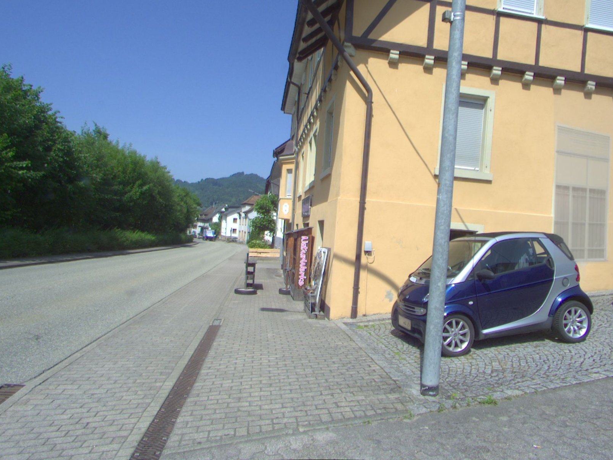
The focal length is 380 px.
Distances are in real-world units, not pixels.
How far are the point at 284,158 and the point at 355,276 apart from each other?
12755mm

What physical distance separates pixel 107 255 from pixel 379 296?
21.6 meters

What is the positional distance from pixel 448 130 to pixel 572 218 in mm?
6270

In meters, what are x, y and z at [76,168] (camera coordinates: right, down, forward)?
(-14.03, -3.62, 23.51)

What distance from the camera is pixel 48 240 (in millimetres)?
19912

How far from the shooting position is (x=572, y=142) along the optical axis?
26.0ft

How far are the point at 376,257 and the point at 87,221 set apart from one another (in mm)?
32137

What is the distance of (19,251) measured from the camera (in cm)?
1780

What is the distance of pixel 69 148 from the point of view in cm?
2251

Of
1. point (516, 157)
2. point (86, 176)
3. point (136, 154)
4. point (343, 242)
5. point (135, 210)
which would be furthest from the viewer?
point (136, 154)

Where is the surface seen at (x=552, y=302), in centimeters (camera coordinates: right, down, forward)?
(339, 96, 505)

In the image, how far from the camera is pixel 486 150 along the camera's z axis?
7843 mm

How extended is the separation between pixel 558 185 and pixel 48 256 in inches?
843

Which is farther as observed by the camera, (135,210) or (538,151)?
(135,210)

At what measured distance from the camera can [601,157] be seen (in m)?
8.20

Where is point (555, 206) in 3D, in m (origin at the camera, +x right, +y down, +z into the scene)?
(5.44, -0.49, 8.05)

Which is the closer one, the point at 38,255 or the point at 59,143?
the point at 38,255

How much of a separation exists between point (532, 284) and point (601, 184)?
485cm

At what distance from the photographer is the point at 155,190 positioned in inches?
1651

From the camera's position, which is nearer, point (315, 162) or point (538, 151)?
point (538, 151)

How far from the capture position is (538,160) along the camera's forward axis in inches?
314

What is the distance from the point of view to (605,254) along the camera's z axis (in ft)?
26.7

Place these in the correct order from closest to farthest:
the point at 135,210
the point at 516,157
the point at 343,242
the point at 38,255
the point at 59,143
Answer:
the point at 343,242
the point at 516,157
the point at 38,255
the point at 59,143
the point at 135,210
